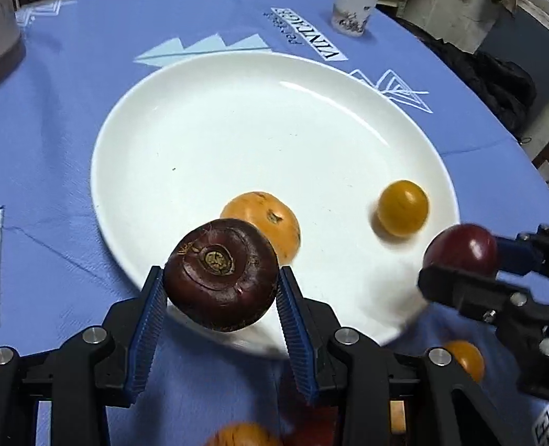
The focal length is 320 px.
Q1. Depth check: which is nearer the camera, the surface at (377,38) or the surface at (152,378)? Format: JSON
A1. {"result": "surface at (152,378)"}

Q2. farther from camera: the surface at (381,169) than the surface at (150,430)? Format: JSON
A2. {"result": true}

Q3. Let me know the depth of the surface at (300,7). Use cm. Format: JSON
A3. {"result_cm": 45.1}

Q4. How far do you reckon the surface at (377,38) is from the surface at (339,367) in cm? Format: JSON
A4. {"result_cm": 50.7}

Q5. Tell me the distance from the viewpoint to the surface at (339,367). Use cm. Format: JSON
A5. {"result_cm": 7.7}

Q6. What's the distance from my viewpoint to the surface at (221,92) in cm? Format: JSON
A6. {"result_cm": 25.8}

